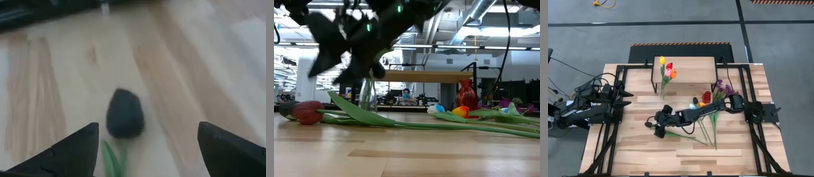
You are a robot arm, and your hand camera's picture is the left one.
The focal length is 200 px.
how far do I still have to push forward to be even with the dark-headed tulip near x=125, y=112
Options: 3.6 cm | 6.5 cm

6.5 cm

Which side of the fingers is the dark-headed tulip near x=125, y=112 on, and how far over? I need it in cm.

left 1.4 cm

